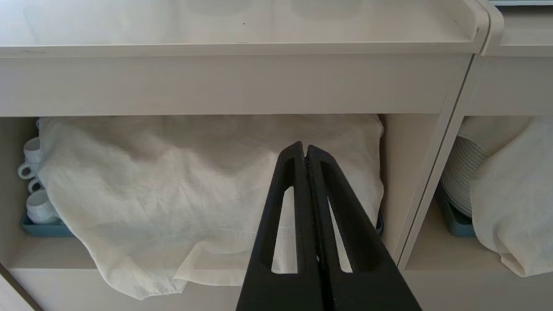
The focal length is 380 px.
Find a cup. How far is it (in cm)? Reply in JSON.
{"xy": [42, 212], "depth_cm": 83.6}
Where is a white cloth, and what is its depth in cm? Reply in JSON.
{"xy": [157, 179], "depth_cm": 76.6}
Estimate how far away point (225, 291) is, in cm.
85.2
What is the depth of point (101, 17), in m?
0.523
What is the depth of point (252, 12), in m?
0.525
